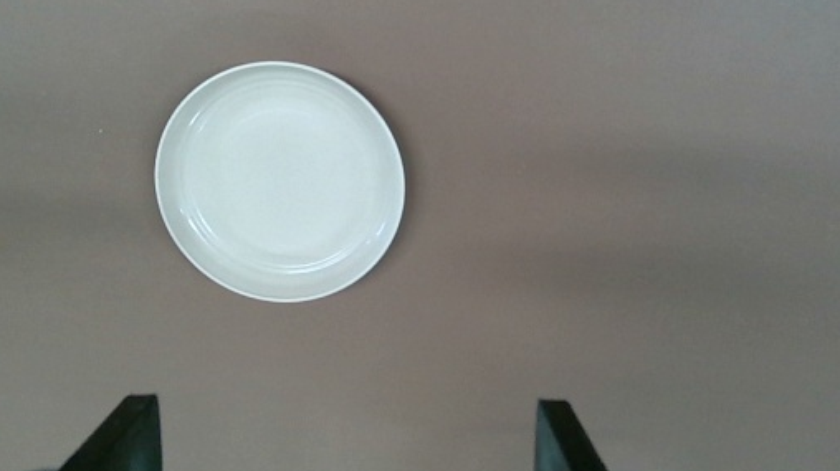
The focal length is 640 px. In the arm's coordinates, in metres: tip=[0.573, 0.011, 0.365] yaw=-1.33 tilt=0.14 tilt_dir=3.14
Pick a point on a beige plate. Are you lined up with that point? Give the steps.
Beige plate: pixel (280, 180)
Where the gripper would land: (391, 149)
Offset right in the image ≈ -0.093 m
Offset up in the image ≈ -0.030 m
Image right, in the arm's axes = (cos(yaw), sin(yaw)) = (cos(-1.33), sin(-1.33)) = (0.238, -0.971)
Image up, in the arm's axes = (-sin(yaw), cos(yaw)) = (0.971, 0.238)
Move = offset right · image right + offset up · image up = -0.093 · (0.238, -0.971) + (-0.030) · (0.971, 0.238) = (-0.051, 0.083) m
Target = tip + move = (0.573, 0.011) + (-0.051, 0.083) = (0.522, 0.094) m
Length of the move = √((-0.051)² + 0.083²) = 0.097 m
Lined up (within 0.02 m)? 0.097 ≥ 0.02, so no
